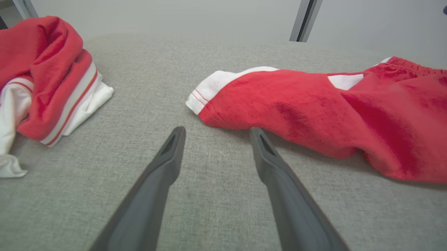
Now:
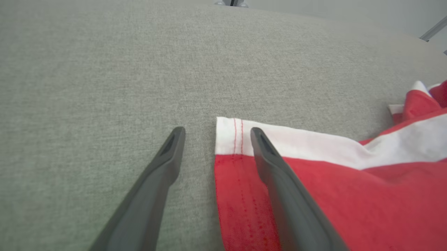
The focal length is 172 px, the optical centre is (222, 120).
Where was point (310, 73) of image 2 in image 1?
[351, 64]
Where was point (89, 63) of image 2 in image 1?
[228, 51]
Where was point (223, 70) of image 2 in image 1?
[294, 58]
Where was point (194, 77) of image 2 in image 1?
[278, 59]
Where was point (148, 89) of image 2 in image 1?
[256, 61]
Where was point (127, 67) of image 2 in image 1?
[246, 53]
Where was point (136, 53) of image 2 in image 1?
[248, 50]
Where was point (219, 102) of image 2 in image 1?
[292, 68]
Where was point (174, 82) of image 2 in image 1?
[268, 60]
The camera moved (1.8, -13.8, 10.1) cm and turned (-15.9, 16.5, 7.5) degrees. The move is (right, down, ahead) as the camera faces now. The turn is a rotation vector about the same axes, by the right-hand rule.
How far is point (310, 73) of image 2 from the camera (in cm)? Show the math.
Match in image 1: (351, 64)
Lens distortion: small
Without the rotation = (351, 64) rotated by (15.9, -16.5, -7.5) degrees = (287, 5)
Parallax in y = 5 - 73 = -68 px
Pixels from centre = 5 - 120 = -115 px
Depth = (focal length * move down - pixels from centre * move ahead) / parallax = (172 * (-13.8) - (-115) * 10.1) / (-68) = (-2373.6 - (-1161.5)) / (-68) = -1212.1 / (-68) = 17.8 cm
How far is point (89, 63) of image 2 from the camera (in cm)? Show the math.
Match in image 1: (228, 51)
Lens distortion: small
Without the rotation = (228, 51) rotated by (15.9, -16.5, -7.5) degrees = (159, -15)
Parallax in y = -15 - 63 = -78 px
Pixels from centre = -15 - 120 = -135 px
Depth = (focal length * move down - pixels from centre * move ahead) / parallax = (172 * (-13.8) - (-135) * 10.1) / (-78) = (-2373.6 - (-1363.5)) / (-78) = -1010.1 / (-78) = 13.0 cm
